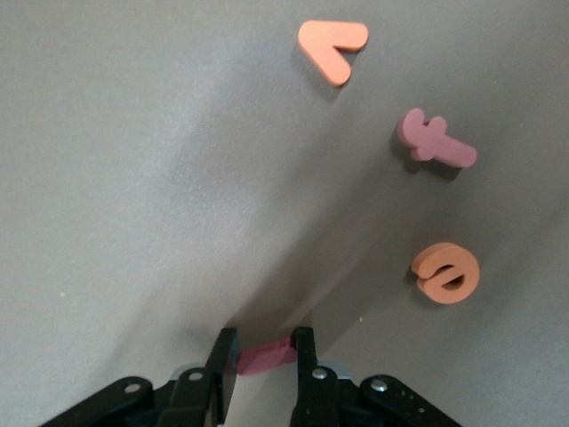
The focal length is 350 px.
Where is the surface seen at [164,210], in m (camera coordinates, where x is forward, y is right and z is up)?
(0.145, -0.052, 0.003)

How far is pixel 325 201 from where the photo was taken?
0.14 m

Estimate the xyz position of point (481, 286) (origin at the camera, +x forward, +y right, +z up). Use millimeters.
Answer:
(153, 87, -31)

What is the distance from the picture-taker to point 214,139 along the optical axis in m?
0.14

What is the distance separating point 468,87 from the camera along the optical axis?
138 mm

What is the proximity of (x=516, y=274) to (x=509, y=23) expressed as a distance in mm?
104

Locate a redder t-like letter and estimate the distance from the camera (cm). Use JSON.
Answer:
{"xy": [436, 148], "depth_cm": 13.6}

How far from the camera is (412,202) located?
14.6 centimetres

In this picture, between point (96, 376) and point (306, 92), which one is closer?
point (306, 92)

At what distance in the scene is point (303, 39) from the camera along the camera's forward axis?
12.9cm

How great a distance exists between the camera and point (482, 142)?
0.14m

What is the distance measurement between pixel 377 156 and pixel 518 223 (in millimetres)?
69

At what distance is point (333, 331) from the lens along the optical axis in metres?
0.16

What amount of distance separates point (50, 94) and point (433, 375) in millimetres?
206

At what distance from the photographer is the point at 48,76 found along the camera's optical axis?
0.14 m

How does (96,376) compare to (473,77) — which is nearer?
(473,77)

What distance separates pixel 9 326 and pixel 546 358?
0.805ft
